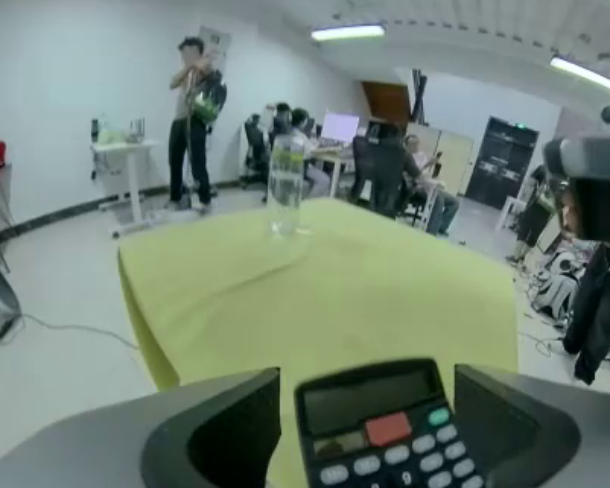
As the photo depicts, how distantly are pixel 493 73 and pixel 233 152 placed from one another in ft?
13.568

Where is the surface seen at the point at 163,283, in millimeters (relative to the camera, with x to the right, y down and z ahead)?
(-196, 51, 307)

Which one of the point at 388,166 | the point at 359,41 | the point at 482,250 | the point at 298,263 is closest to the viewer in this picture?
the point at 298,263

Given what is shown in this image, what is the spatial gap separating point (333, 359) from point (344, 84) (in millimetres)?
5980

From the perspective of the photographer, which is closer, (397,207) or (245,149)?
(397,207)

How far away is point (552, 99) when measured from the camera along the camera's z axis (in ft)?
5.814

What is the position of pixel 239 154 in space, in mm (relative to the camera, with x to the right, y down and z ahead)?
(-1055, -1387, 3574)

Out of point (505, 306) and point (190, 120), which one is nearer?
point (505, 306)

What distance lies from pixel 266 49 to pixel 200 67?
1795 mm

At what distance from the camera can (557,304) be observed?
3.860ft

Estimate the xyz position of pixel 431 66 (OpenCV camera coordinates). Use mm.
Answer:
(1873, -3014, 2867)

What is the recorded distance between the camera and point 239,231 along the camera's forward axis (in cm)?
45.9

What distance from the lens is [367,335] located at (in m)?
0.245

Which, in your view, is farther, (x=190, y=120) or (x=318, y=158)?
(x=318, y=158)

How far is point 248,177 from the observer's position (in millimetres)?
3792

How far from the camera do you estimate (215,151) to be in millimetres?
3266

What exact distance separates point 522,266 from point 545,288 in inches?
43.81

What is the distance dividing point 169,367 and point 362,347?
0.197m

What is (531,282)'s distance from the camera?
1810 mm

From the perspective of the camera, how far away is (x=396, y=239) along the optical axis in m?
0.505

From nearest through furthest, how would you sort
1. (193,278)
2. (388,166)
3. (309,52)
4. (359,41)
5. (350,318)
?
(350,318) < (193,278) < (388,166) < (359,41) < (309,52)

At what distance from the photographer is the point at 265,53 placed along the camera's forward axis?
3.119 m

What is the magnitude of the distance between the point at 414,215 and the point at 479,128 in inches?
175.25
